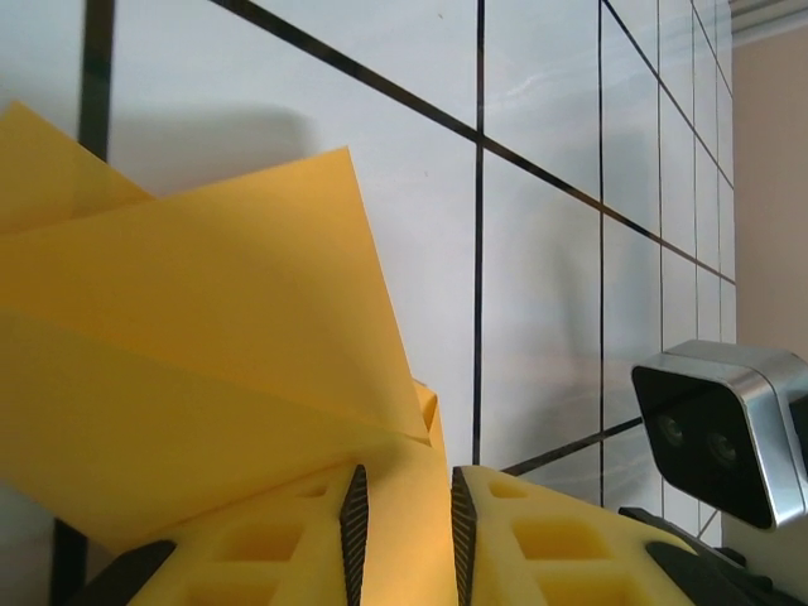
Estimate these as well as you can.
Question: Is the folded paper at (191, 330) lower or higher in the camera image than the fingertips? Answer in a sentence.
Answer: In the camera image, the folded paper at (191, 330) appears higher than the fingertips.

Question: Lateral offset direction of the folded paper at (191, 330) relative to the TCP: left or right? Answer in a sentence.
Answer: With respect to the fingers, the folded paper at (191, 330) is located on the left.

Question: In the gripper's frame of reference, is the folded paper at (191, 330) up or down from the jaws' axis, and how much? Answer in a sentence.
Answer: For the arm to point straight at the folded paper at (191, 330), its up/down shift in the gripper's own frame is 1.4 inches up.

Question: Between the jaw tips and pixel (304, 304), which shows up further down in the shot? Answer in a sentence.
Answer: In the shot, the jaw tips appear further down.

